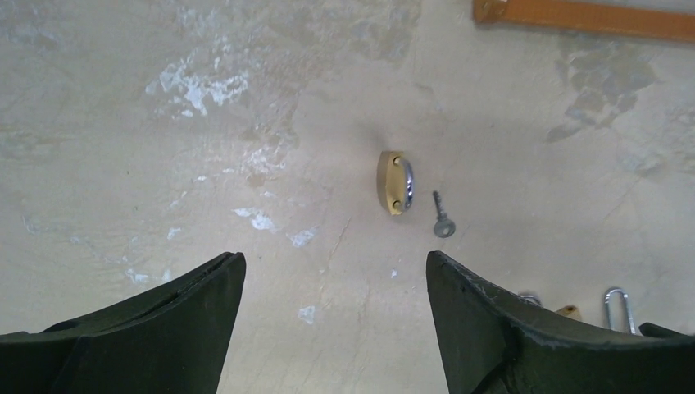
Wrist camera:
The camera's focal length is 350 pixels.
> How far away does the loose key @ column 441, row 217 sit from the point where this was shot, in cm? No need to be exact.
roughly 31 cm
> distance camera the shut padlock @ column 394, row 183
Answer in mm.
roughly 263 mm
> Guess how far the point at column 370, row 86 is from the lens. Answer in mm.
roughly 293 mm
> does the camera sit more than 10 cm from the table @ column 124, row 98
yes
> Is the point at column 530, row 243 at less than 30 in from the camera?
yes
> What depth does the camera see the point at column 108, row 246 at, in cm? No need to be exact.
roughly 29 cm
